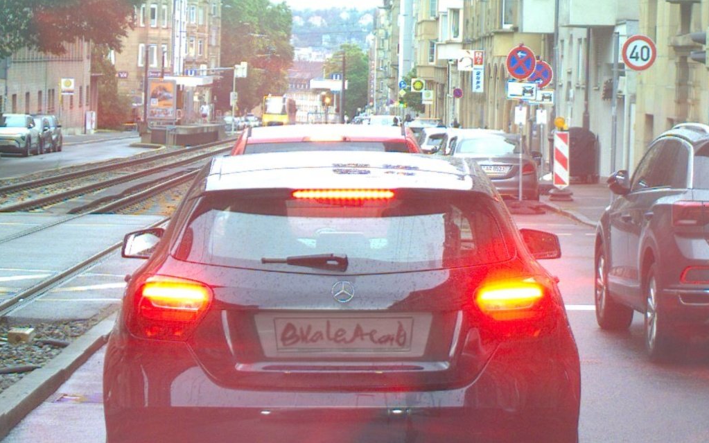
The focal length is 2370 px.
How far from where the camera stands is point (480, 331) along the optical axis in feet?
27.6

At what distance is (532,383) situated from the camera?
27.7ft

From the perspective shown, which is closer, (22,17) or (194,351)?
(194,351)

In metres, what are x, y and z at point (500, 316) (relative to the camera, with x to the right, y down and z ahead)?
(0.52, 0.34, 8.48)

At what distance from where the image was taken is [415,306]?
8.42 metres

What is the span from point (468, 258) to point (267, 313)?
0.74 m

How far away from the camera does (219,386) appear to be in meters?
8.41

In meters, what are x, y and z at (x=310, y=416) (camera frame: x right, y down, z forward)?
(-0.15, 0.68, 8.38)

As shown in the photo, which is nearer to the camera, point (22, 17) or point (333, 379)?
point (333, 379)

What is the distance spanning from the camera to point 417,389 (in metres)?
8.41

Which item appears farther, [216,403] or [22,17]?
[22,17]

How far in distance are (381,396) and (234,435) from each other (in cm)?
55

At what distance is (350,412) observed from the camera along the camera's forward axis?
332 inches

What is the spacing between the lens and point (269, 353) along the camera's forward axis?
27.6 ft

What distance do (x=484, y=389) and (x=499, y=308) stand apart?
11.6 inches

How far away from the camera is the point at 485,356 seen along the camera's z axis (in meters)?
8.46

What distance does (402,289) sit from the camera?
8.43m

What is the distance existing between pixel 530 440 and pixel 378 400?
558 millimetres

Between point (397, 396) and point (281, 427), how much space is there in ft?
1.39

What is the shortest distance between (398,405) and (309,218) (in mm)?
733

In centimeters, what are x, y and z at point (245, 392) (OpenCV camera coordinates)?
(-39, 60, 845)
